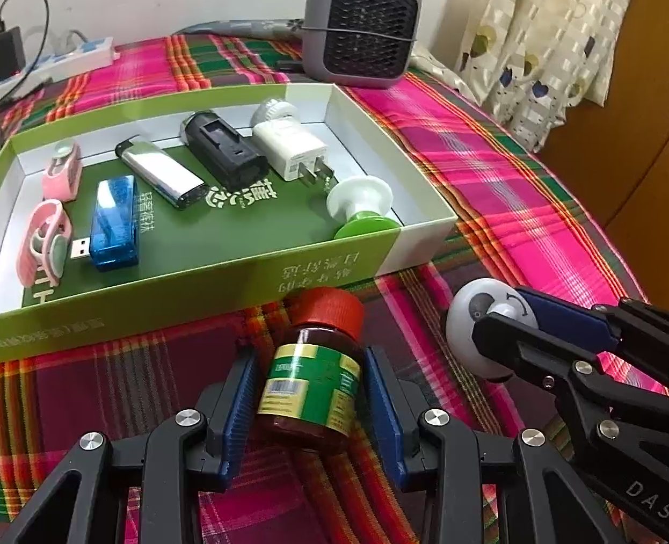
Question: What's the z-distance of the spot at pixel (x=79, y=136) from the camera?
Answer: That's 15.4 centimetres.

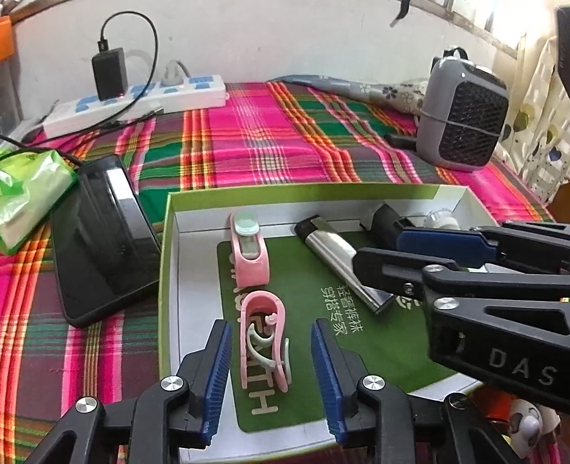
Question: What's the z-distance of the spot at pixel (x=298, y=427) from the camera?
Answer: That's 11.3 centimetres.

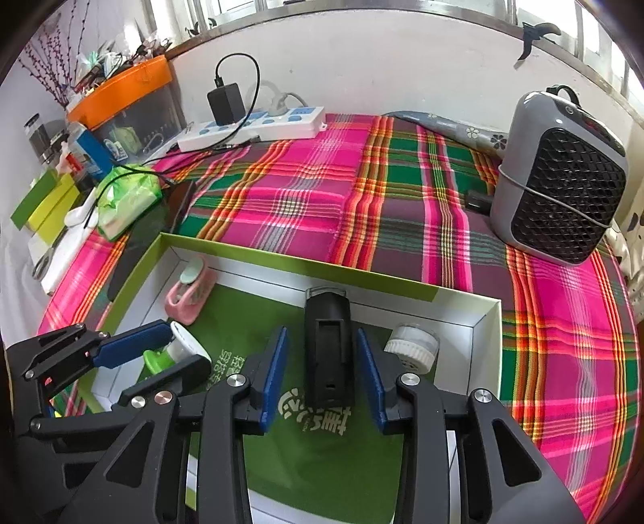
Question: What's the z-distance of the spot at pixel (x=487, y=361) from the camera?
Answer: That's 10.0 centimetres.

